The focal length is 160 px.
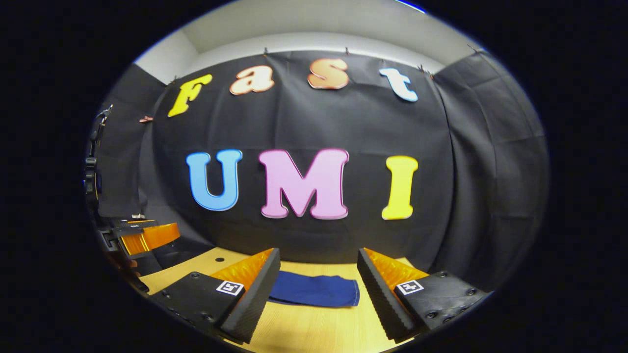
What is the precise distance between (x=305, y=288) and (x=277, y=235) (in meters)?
0.300

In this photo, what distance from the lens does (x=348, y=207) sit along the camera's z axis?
620 mm

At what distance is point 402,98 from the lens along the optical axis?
23.59 inches

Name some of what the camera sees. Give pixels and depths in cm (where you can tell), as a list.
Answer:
- jeans (314, 290): 45.6 cm
- wooden table (319, 328)

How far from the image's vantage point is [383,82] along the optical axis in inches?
23.76

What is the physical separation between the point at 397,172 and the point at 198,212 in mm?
1022

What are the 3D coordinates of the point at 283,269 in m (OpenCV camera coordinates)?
(-0.153, 0.493, 0.639)

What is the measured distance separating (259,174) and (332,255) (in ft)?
1.755

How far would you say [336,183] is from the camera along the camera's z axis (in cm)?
61.4

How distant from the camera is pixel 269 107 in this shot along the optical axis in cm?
63.9

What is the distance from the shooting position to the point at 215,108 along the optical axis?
2.171ft

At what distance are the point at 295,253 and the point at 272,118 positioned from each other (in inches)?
28.33

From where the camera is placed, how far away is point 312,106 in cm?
63.1

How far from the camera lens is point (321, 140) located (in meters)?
0.627

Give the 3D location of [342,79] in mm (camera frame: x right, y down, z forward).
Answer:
(140, -585, 638)
